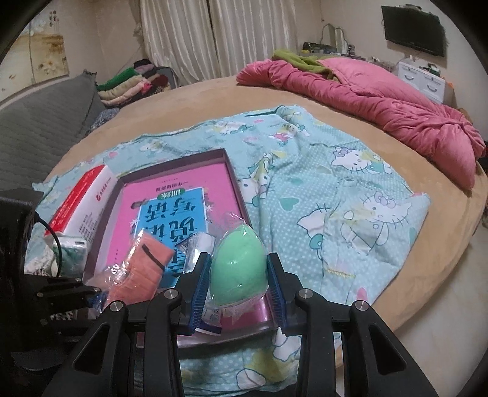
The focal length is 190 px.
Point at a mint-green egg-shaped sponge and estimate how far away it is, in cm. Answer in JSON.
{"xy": [238, 272], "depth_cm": 10.6}
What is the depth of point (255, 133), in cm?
43.3
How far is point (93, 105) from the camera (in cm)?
111.3
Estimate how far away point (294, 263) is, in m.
0.196
